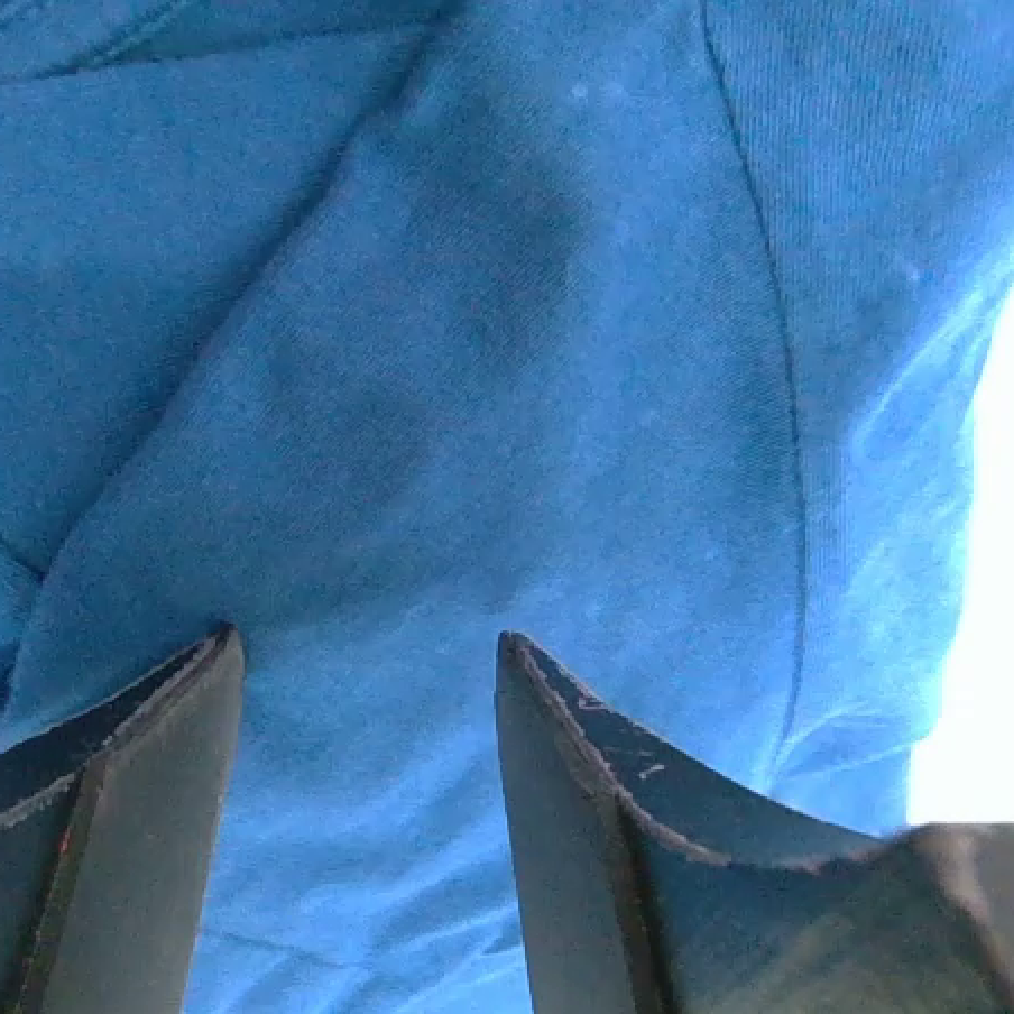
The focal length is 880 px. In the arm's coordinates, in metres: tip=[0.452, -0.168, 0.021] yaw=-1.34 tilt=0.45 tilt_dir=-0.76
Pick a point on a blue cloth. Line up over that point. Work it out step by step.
Blue cloth: pixel (378, 335)
Spot straight below the gripper: (361, 648)
Offset right in the picture ≈ 0.004 m
Offset up in the picture ≈ 0.056 m
Picture right, in the arm's axes = (cos(yaw), sin(yaw)) = (cos(-1.34), sin(-1.34)) = (0.229, -0.973)
Picture up, in the arm's axes = (-sin(yaw), cos(yaw)) = (0.973, 0.229)
Move = offset right · picture right + offset up · picture up = 0.004 · (0.229, -0.973) + 0.056 · (0.973, 0.229) = (0.055, 0.009) m
Target = tip + move = (0.452, -0.168) + (0.055, 0.009) = (0.507, -0.159) m
Distance to move = √(0.055² + 0.009²) = 0.056 m
Already lined up (within 0.02 m)? 0.056 ≥ 0.02, so no
